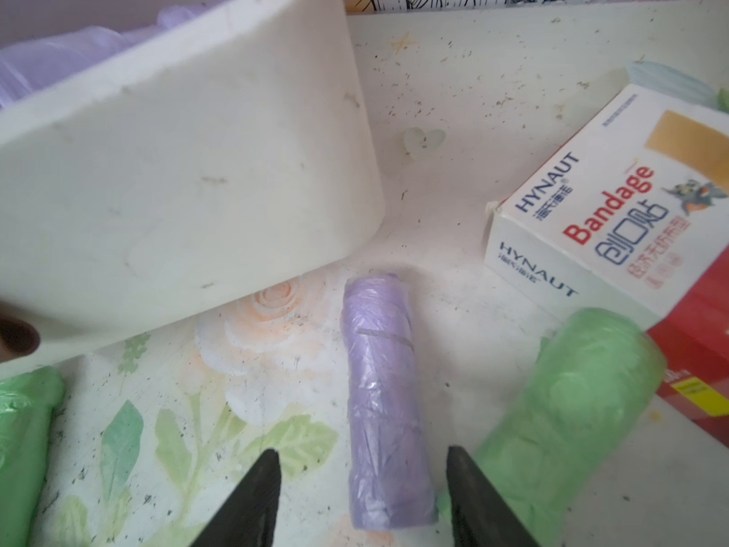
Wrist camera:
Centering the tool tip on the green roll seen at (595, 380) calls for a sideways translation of 0.088 m to the right.
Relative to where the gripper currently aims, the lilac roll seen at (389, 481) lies 0.010 m to the right and 0.034 m down.
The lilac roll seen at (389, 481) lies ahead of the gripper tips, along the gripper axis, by 0.016 m.
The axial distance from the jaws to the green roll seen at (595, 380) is 0.027 m.
